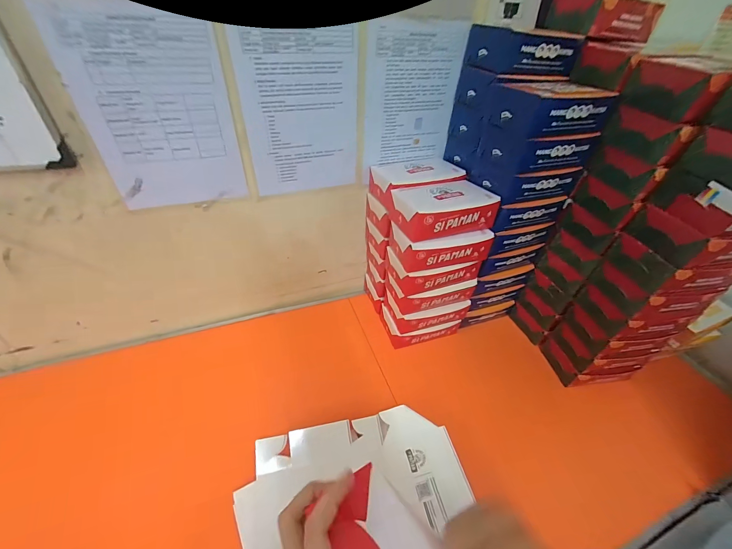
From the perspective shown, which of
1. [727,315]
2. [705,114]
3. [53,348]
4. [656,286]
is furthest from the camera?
[53,348]

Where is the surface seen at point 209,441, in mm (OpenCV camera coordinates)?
(-412, 439, 813)

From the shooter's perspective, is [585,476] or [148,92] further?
[585,476]

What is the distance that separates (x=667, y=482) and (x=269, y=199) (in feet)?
3.202

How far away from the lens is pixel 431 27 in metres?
0.553

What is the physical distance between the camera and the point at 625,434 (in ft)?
2.100

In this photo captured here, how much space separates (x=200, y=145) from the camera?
540 millimetres

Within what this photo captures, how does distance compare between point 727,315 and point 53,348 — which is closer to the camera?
point 727,315

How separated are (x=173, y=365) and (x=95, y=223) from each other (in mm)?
386

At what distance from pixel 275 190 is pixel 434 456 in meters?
0.590

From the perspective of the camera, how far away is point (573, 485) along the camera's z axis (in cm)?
70.4

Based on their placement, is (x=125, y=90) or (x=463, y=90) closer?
(x=125, y=90)

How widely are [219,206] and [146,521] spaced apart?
2.379ft

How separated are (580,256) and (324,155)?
573 millimetres

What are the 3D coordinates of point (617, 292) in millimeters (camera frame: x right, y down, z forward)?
(473, 33, 581)

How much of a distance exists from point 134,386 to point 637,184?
3.600ft

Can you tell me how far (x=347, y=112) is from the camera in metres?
0.592

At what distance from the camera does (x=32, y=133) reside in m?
0.435

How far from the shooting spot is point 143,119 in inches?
19.21

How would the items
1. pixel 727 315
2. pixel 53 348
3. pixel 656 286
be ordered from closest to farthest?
pixel 656 286, pixel 727 315, pixel 53 348

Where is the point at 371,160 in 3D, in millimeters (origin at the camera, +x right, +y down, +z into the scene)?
(12, -248, 670)

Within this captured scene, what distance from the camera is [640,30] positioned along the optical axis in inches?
22.26

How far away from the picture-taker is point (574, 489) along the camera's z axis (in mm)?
702
